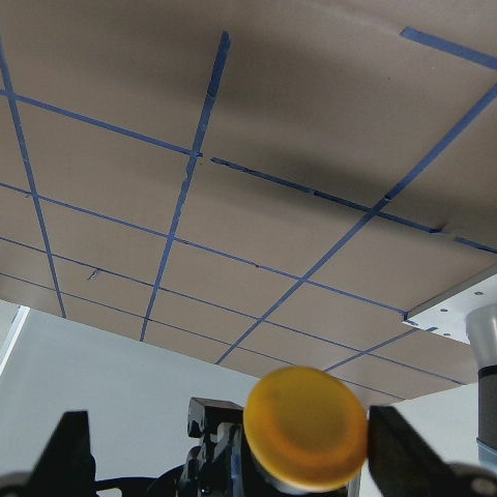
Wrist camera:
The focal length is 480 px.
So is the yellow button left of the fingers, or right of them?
right
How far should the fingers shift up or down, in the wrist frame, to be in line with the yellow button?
1.0 cm up
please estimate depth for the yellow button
around 14.1 cm
